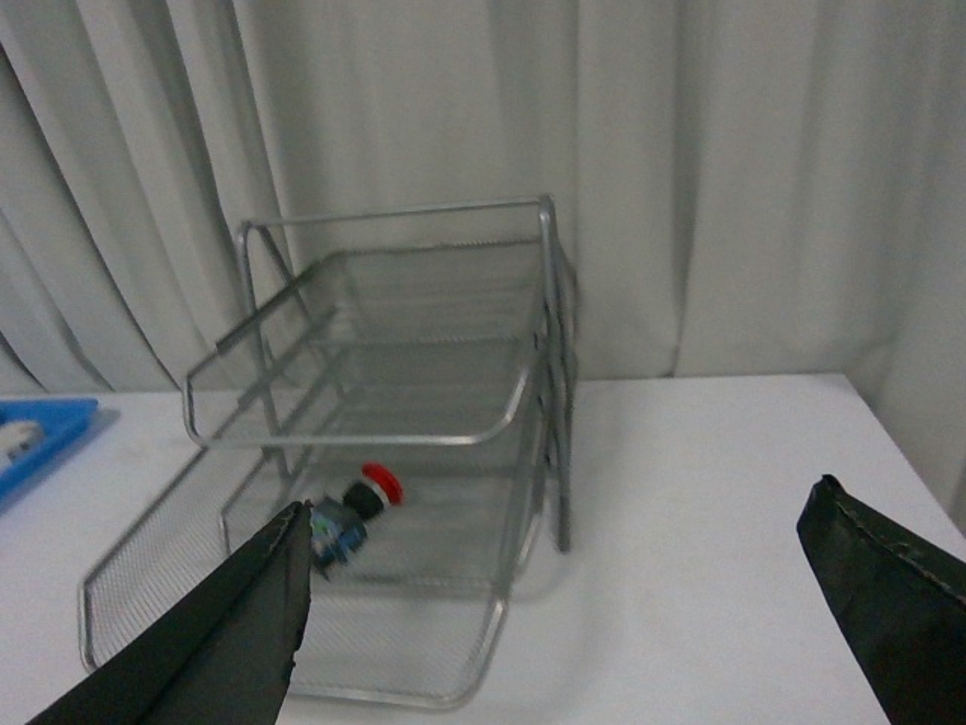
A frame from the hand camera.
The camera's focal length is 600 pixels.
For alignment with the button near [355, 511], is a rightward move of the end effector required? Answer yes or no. No.
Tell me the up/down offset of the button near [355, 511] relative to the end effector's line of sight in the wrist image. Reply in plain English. Roughly 7.9 inches down.
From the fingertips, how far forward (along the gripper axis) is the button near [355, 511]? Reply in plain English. Something like 8.3 inches.
